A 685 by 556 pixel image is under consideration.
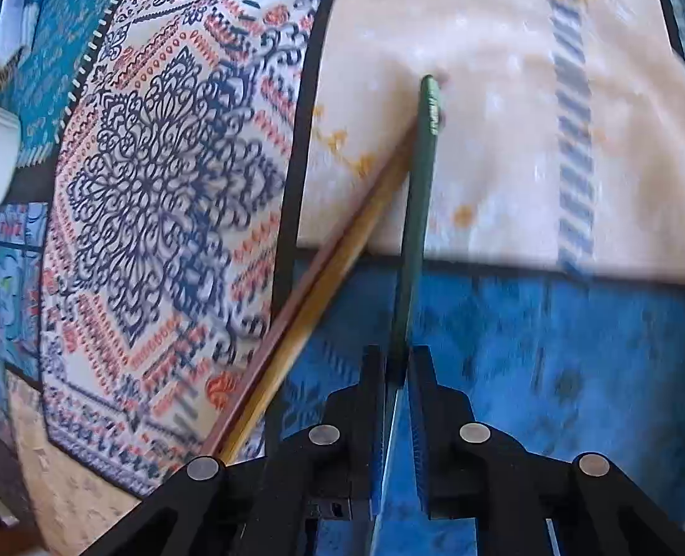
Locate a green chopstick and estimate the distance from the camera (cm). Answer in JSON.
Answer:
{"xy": [419, 187], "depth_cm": 12.2}

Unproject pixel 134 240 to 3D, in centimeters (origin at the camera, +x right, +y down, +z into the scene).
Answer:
(-9.9, -1.7, 16.4)

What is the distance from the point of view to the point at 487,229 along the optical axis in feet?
0.406

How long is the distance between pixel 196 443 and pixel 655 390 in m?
0.188

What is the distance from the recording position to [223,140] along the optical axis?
0.502 ft

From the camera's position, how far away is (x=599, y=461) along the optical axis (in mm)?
61

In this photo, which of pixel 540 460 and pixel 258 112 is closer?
pixel 540 460

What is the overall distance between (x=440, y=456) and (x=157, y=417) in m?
0.140

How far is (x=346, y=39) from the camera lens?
5.44 inches

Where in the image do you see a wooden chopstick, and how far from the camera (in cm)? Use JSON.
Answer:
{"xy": [328, 290], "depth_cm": 13.7}

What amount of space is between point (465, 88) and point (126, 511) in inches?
10.60

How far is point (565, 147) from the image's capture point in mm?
117

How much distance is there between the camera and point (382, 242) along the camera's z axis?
133mm

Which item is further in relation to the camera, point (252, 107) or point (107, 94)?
point (107, 94)

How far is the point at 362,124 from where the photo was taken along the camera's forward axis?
0.447ft

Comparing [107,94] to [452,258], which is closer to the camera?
[452,258]

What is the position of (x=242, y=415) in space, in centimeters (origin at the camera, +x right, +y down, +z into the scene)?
(-4.1, 5.4, 14.4)

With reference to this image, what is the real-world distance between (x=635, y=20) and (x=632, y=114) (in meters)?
0.056

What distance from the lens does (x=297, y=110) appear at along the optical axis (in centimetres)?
14.4
